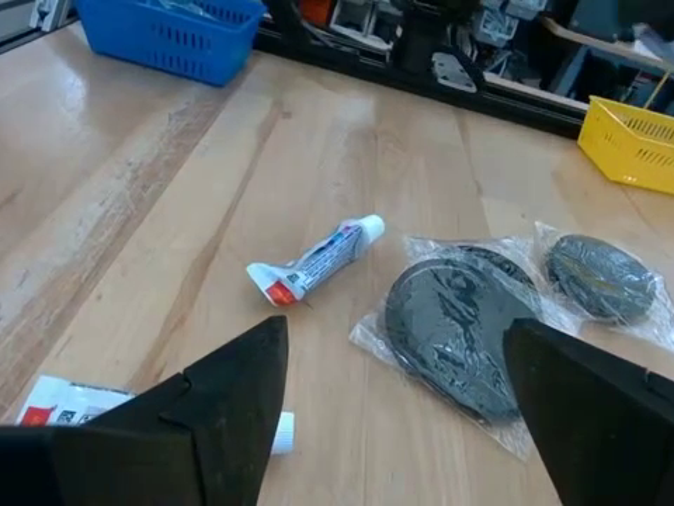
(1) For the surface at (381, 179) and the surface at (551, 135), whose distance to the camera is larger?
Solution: I'd go with the surface at (551, 135).
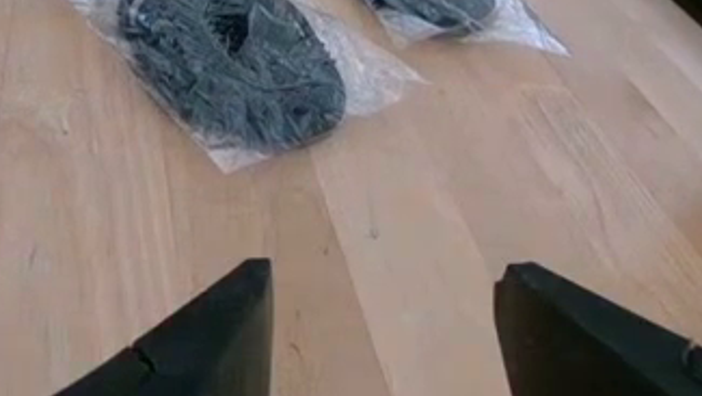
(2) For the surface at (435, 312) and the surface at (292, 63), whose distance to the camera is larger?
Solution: I'd go with the surface at (292, 63).
